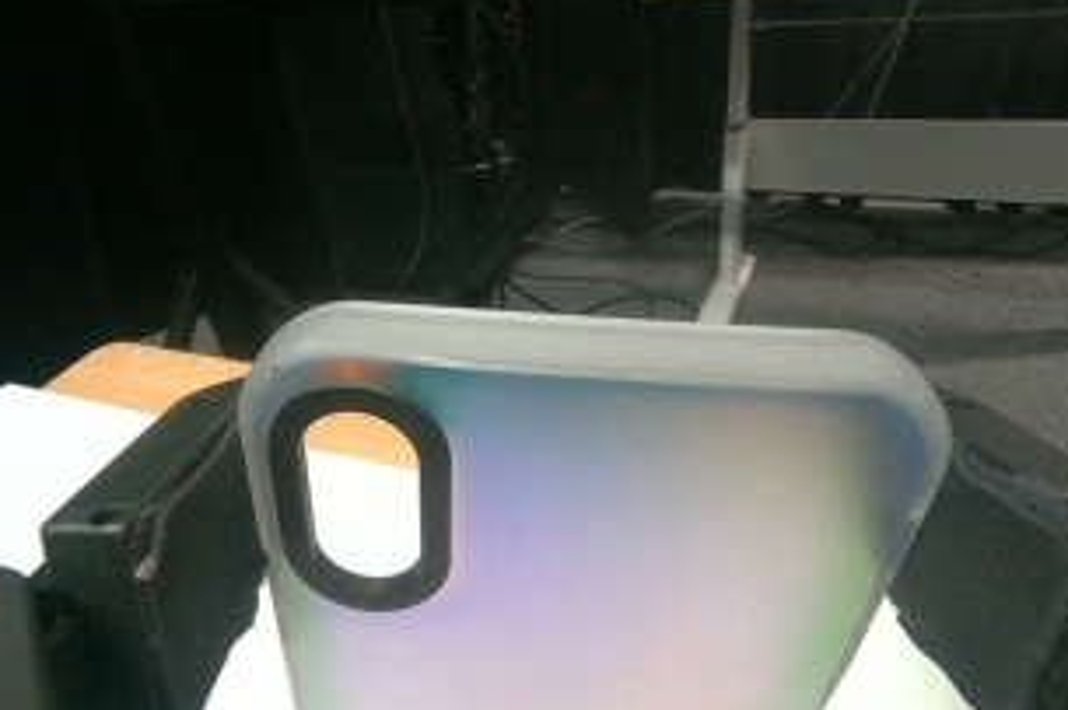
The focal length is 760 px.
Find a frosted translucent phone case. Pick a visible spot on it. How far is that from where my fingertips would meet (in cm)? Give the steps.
Where the fingertips would meet: pixel (548, 423), depth ≈ 11.2 cm
Frosted translucent phone case: pixel (625, 575), depth ≈ 7.9 cm
Forward = object depth - fingertip depth = 7.9 - 11.2 = -3.3 cm
Right of the fingertips ≈ 0.5 cm
Down from the fingertips ≈ 1.4 cm
Straight-line distance = √(forward² + right² + down²) = √((-3.3)² + 0.5² + 1.4²) = 3.6 cm
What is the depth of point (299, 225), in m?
1.59
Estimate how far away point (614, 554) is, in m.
0.08
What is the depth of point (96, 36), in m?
1.32
